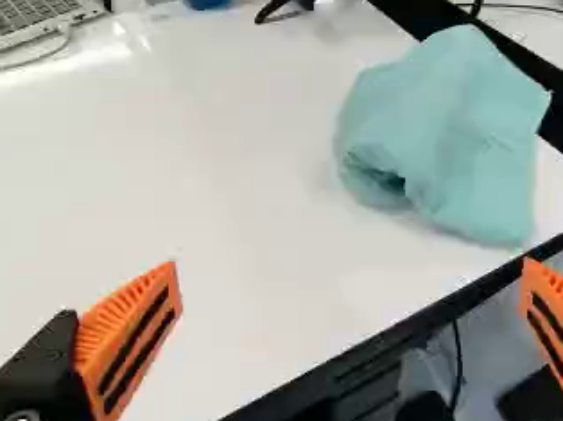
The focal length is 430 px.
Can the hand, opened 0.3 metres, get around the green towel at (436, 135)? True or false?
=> True.
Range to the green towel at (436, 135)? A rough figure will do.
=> 36 centimetres.
